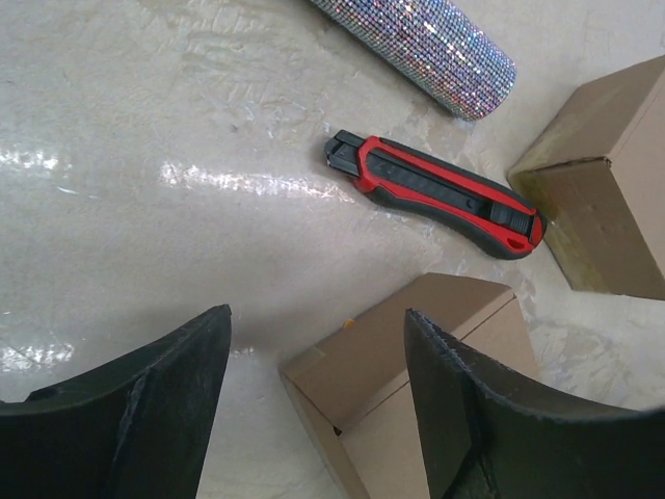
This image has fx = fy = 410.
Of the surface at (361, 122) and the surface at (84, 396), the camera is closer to the surface at (84, 396).
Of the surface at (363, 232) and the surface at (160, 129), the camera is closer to the surface at (160, 129).
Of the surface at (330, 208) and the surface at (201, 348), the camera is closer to the surface at (201, 348).
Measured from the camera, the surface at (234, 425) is 195 mm away.
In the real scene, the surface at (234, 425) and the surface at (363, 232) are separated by 117 mm, point to point.
